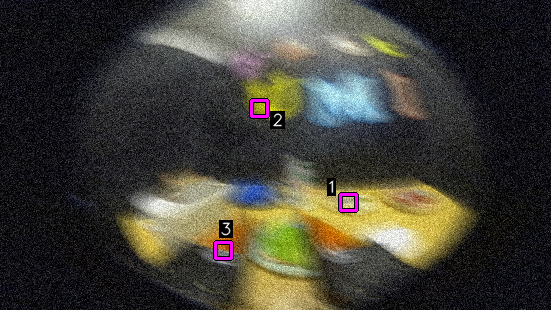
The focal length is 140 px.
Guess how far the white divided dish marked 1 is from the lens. Its depth is about 45.1cm.
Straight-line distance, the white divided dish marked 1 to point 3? Roughly 49.5cm.
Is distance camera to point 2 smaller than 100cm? Yes
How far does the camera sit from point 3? Approximately 6.5cm.
